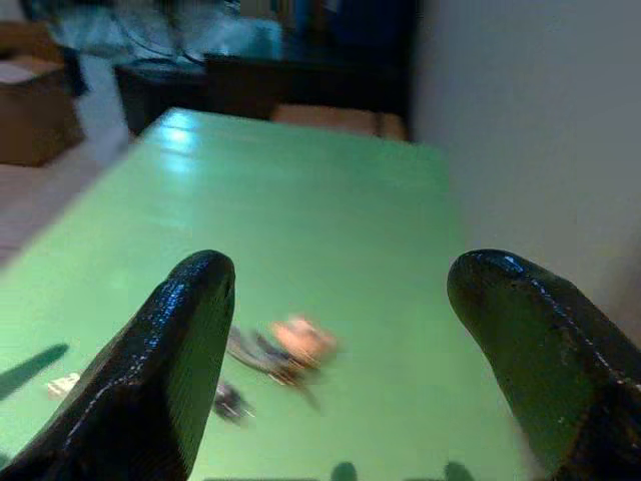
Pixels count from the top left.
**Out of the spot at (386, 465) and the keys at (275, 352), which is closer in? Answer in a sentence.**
Comparing the spot at (386, 465) with the keys at (275, 352), the nearer to the camera is the spot at (386, 465).

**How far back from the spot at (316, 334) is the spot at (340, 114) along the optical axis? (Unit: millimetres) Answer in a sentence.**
Along the depth axis, the spot at (340, 114) lies beyond the spot at (316, 334) by 639 mm.

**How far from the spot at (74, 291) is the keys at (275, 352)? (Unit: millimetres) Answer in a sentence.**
The segment joining the keys at (275, 352) and the spot at (74, 291) has a length of 188 mm.

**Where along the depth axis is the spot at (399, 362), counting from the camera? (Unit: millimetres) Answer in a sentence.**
The z-distance from the camera to the spot at (399, 362) is 319 mm.

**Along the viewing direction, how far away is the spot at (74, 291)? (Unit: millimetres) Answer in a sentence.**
The distance from the camera to the spot at (74, 291) comes out to 354 mm.

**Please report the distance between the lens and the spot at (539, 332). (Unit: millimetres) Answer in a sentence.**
Relative to the camera, the spot at (539, 332) sits at a depth of 72 mm.

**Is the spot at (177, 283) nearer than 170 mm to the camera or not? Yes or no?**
Yes.

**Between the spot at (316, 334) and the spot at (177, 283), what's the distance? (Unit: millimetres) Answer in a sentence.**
In the real scene, the spot at (316, 334) and the spot at (177, 283) are separated by 262 mm, point to point.

